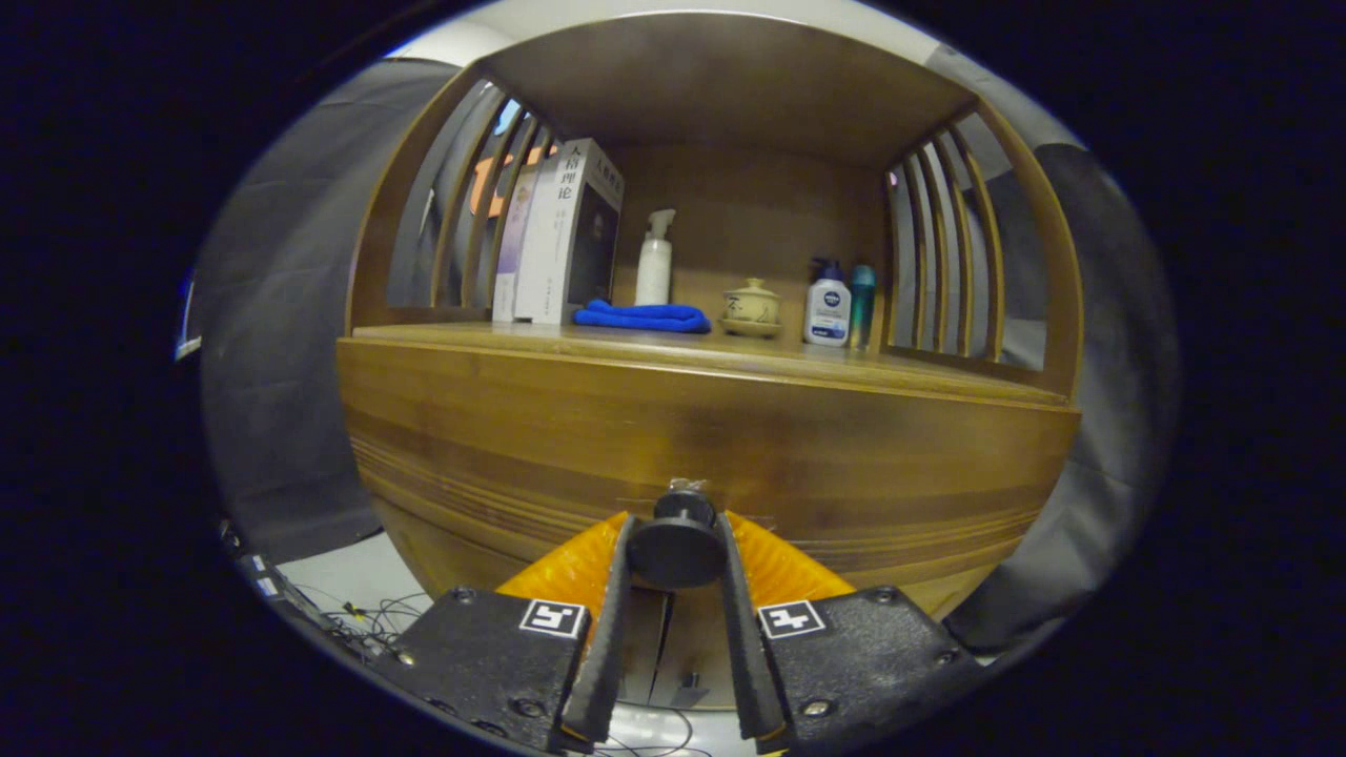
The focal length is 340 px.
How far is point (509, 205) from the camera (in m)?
0.322
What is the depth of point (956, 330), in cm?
27.5
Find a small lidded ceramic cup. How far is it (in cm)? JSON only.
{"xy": [751, 307], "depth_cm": 39.8}
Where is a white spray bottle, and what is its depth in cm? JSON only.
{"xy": [654, 261], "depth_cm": 42.8}
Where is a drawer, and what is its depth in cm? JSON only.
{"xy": [705, 452], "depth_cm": 13.4}
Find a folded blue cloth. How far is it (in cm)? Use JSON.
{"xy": [644, 315], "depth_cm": 34.8}
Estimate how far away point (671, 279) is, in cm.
47.2
